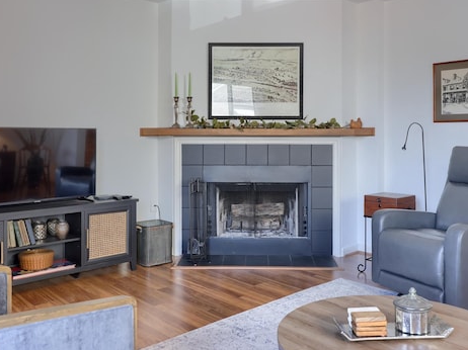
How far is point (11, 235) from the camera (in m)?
3.415
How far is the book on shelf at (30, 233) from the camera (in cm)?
353.1
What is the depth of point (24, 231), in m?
3.494
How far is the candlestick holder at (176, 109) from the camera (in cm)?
449.6
